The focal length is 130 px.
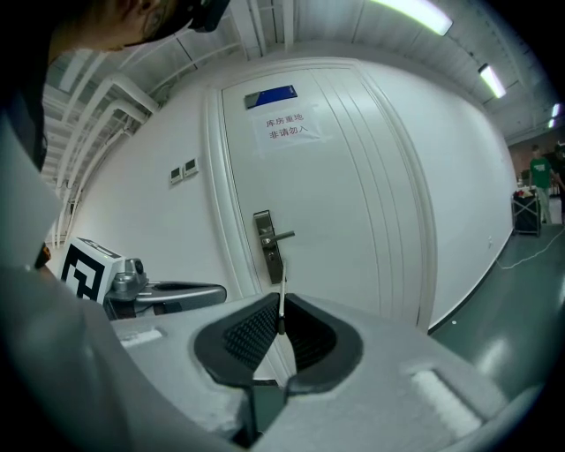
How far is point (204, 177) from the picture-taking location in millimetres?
573

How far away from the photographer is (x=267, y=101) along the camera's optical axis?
1.804 ft

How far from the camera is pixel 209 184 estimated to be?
571 mm

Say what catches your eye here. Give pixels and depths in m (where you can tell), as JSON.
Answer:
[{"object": "key", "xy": [282, 298]}, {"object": "lock plate", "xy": [268, 249], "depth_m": 0.558}, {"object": "paper notice", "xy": [287, 125], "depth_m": 0.548}]

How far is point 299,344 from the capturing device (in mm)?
78

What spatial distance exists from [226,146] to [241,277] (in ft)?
2.052

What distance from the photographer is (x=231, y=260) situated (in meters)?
0.564

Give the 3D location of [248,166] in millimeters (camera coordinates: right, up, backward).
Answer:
(-160, 271, -565)

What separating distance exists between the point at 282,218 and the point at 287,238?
88 millimetres

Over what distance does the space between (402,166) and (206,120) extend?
3.494 ft

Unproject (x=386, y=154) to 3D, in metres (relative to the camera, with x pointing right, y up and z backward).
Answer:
(0.503, 0.355, -0.514)

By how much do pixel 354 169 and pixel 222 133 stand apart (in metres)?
0.667

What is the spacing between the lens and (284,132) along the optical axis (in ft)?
1.805

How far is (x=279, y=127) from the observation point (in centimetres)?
55.1

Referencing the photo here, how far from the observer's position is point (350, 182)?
53.5 cm
